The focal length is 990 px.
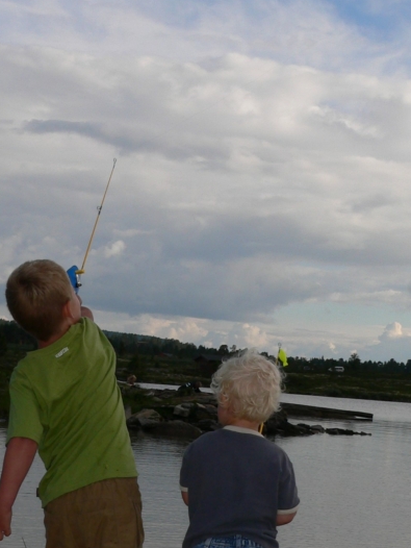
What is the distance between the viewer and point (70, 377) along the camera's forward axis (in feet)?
14.6

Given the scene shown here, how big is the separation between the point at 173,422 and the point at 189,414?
9.08ft

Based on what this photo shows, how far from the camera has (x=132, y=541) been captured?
436 cm

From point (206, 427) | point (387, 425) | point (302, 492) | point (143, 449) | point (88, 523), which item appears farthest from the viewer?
point (387, 425)

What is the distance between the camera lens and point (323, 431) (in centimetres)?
5221

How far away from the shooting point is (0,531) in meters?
4.13

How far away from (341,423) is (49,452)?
57177mm

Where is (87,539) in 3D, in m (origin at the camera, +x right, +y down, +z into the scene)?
(-0.52, 1.18, 4.33)

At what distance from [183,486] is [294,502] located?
0.56m

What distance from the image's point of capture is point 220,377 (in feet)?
15.9

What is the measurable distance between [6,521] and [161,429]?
40.0m

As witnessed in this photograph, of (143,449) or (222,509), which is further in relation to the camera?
(143,449)

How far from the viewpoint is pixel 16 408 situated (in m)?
4.33

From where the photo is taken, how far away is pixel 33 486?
22108 millimetres

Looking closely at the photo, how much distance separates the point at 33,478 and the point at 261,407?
66.2ft

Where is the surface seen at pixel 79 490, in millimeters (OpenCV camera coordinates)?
(-563, 968, 4370)

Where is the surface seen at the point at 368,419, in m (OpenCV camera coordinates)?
(11.51, 10.28, 70.07)

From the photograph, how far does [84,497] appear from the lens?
14.3 ft

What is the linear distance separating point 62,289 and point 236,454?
1144 mm

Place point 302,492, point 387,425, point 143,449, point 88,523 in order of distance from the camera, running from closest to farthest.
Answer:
point 88,523 < point 302,492 < point 143,449 < point 387,425

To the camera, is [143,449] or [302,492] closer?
[302,492]

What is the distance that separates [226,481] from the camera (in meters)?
4.66

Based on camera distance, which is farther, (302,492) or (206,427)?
(206,427)
